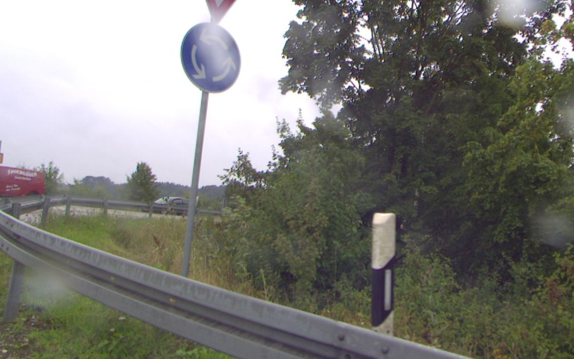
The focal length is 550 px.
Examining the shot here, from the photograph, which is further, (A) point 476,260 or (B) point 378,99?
(B) point 378,99

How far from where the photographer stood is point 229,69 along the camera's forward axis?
5170 mm

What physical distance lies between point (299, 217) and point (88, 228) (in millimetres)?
8429

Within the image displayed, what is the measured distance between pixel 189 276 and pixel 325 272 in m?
2.29

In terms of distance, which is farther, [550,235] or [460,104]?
[460,104]

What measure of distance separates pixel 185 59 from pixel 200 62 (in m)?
0.14

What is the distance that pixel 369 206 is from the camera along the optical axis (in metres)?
12.8

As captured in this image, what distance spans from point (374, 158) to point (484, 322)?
10463 millimetres

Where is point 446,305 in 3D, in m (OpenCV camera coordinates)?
(2.19, 1.66, 7.29)

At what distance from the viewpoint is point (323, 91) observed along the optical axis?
16.3 metres

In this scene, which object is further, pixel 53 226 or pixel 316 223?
pixel 53 226

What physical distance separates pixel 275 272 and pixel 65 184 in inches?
1882

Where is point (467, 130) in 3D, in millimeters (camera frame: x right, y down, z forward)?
(4830, -1263, 14381)

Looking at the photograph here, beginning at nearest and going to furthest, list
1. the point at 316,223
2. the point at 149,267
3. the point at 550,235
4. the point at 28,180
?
the point at 316,223
the point at 149,267
the point at 550,235
the point at 28,180

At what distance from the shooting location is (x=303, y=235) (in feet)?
24.4

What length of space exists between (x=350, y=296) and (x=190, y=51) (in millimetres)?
4101

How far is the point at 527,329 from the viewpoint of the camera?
6110 mm

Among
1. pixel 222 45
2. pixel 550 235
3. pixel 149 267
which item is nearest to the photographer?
pixel 222 45

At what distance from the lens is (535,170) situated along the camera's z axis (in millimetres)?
12234

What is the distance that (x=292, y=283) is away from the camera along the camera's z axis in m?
8.56

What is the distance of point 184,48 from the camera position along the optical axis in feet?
16.1

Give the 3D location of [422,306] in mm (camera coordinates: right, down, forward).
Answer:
(1875, 1701, 7435)

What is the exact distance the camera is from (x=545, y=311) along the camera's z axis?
6097 mm
